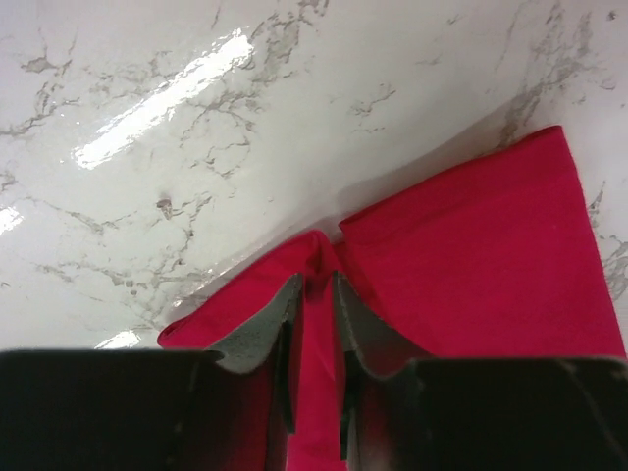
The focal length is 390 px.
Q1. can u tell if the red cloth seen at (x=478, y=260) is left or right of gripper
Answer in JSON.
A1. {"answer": "right"}

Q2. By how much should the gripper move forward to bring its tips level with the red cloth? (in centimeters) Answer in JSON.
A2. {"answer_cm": 2.6}

